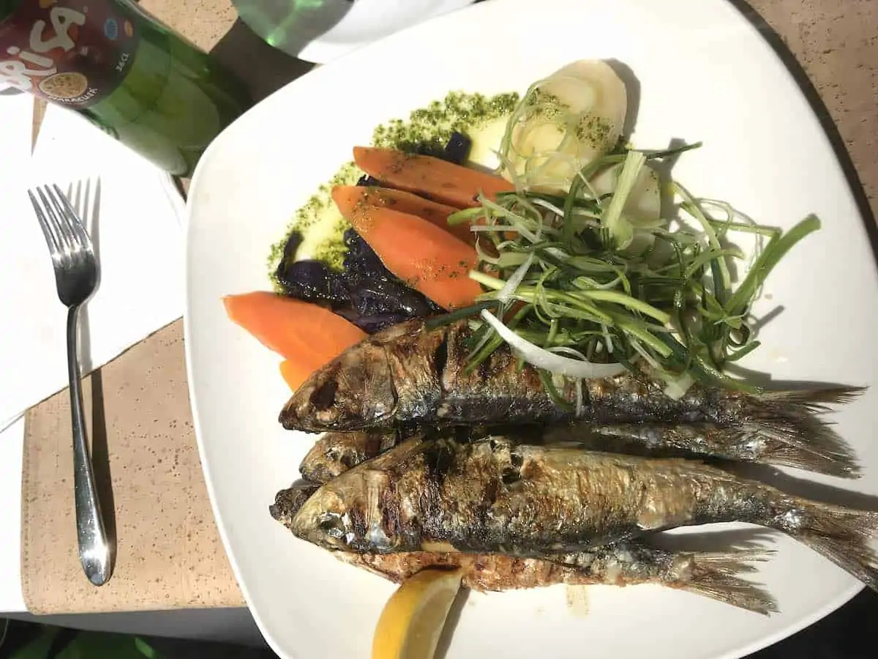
Compute the real length of the orange carrot piece near (429, 176). No need to be exact. Say it as you would aloud.
seven centimetres
From the image, estimate how long the silver fork near (73, 298) really is. No need to be exact. Say it as you would aloud.
nineteen centimetres
Of the silver fork near (73, 298) and the shredded green onion near (617, 280), which lies nearer to the camera?
the shredded green onion
Not the length, the width: how wide is the shredded green onion near (617, 280)? No need to be exact. Say it as you would aloud.
eight centimetres
How far back from the lens is the orange carrot piece near (429, 176)? No need to be exact. Say it as you would aloud.
thirty-three centimetres
